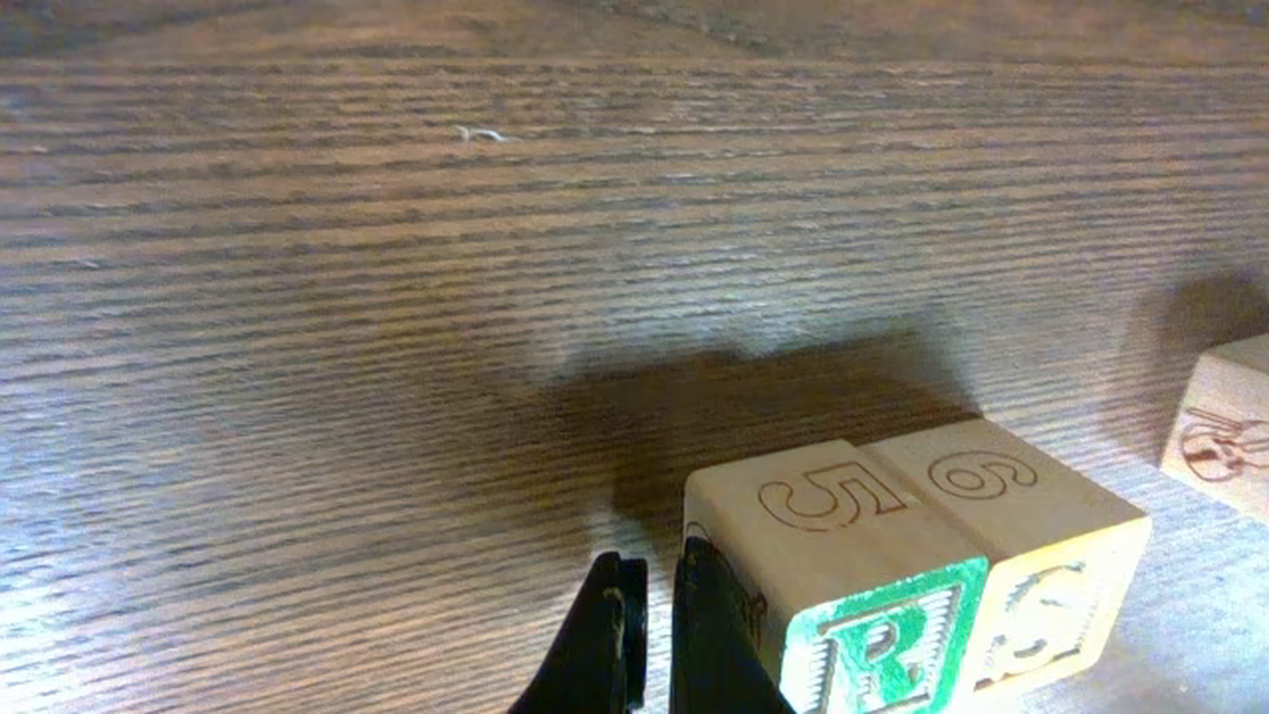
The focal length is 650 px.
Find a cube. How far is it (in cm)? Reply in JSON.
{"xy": [1218, 443], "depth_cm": 13.0}
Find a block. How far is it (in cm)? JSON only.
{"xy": [1059, 534], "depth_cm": 8.7}
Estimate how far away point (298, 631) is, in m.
0.089
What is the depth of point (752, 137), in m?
0.084
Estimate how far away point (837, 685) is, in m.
0.081
